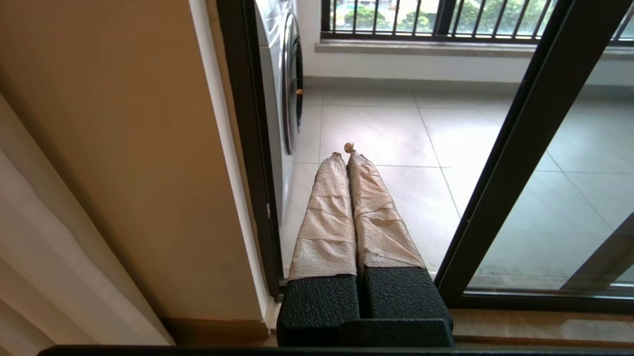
Query: please estimate depth for the spot at pixel (416, 114)
Result: 1854 millimetres
Query: Along the viewing direction, how far away is the spot at pixel (134, 302)?
Result: 683 millimetres
Query: farther from camera: the spot at pixel (562, 78) or the spot at pixel (438, 246)?
Result: The spot at pixel (438, 246)
Query: Compute the depth of the spot at pixel (528, 325) in camera coordinates.
Result: 935 millimetres
Query: How far away does the spot at pixel (165, 207) sit from the point where this was shot?
Result: 600 millimetres
Query: Depth of the spot at pixel (538, 157) from the viewer?
Result: 606 millimetres
